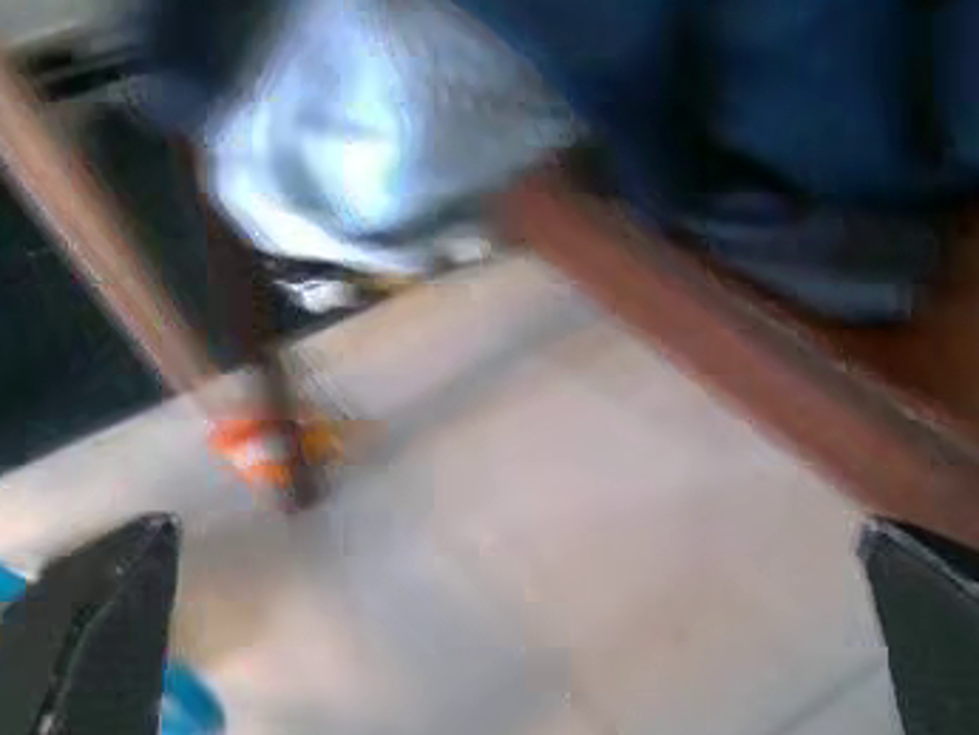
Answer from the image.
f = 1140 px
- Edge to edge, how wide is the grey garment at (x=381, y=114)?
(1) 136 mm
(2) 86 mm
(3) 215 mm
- 2
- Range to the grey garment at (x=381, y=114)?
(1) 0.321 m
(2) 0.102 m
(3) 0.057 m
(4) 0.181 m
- 1
